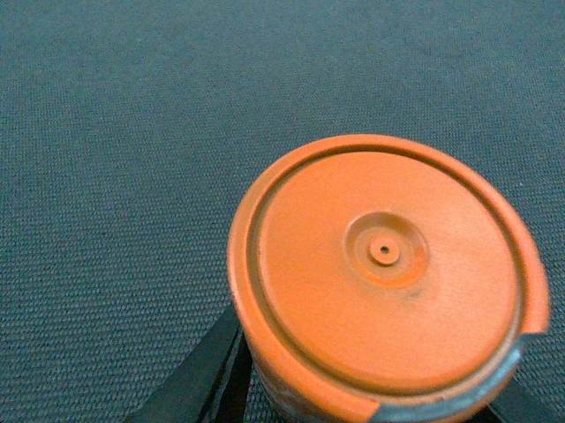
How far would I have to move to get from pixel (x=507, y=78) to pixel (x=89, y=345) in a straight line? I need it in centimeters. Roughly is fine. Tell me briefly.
The straight-line distance between pixel (x=507, y=78) and pixel (x=89, y=345) is 24 cm.
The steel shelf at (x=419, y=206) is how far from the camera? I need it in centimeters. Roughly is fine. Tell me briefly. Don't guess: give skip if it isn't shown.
skip
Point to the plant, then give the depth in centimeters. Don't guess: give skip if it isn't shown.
skip
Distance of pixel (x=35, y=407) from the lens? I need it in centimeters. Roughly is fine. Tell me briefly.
The distance between the lens and pixel (x=35, y=407) is 11 cm.
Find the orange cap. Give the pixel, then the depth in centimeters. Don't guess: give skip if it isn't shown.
(x=388, y=274), 6 cm
